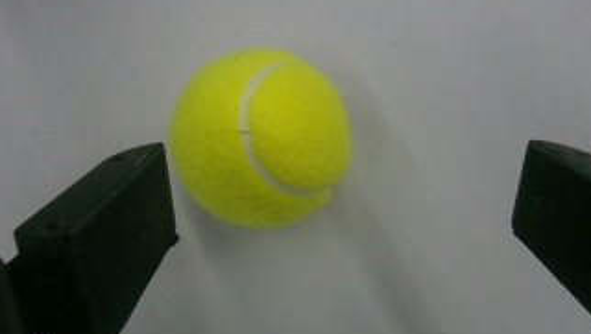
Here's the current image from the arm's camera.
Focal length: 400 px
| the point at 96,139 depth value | 199 mm. |
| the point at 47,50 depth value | 218 mm. |
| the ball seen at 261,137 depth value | 125 mm. |
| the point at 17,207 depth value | 191 mm. |
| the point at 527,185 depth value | 92 mm. |
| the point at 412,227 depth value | 173 mm. |
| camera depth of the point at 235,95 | 128 mm. |
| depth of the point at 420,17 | 207 mm. |
